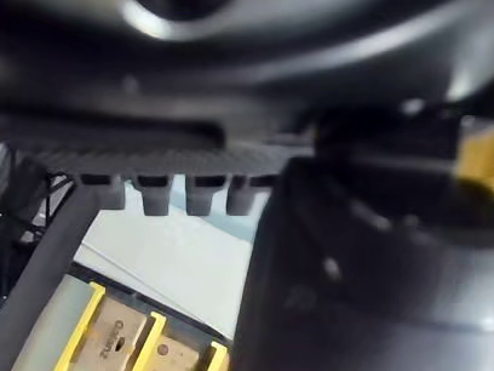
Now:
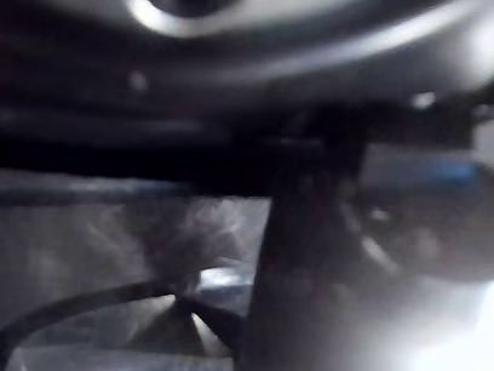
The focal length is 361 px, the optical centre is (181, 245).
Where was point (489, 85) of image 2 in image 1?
on the gripper
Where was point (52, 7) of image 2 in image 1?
on the gripper
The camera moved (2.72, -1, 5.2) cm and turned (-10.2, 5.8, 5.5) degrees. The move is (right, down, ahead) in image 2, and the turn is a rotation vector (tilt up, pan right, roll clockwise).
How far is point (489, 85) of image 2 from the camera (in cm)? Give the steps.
Match in image 1: it moves with the camera, so can't triangulate
Depth by eye ≈ 4.2 cm
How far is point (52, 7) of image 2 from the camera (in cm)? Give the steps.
Match in image 1: it moves with the camera, so can't triangulate
Depth by eye ≈ 3.7 cm
